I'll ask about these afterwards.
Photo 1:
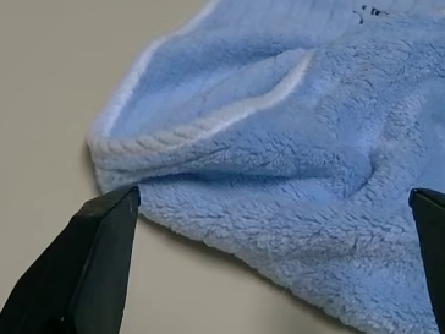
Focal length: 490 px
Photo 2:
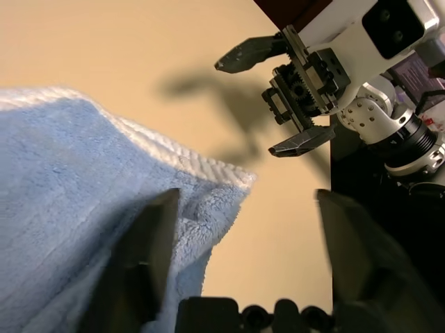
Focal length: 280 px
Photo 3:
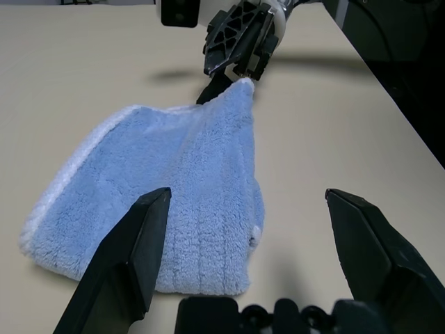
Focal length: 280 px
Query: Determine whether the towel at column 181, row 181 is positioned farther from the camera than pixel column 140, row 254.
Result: yes
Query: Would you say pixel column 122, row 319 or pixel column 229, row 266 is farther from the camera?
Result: pixel column 229, row 266
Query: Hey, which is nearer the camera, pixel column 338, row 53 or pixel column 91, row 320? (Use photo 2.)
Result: pixel column 91, row 320
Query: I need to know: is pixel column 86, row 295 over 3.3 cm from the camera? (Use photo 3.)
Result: yes
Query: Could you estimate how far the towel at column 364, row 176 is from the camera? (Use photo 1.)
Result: 20.7 cm
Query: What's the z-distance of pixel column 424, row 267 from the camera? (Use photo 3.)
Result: 7.1 cm
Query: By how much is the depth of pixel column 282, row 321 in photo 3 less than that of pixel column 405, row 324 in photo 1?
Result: 11.5 cm
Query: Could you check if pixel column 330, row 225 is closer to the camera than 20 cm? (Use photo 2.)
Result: yes
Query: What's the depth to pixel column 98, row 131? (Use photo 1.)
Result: 20.7 cm
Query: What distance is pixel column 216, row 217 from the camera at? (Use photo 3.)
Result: 15.1 cm
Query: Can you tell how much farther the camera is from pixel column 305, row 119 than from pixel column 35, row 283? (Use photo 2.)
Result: 15.3 cm
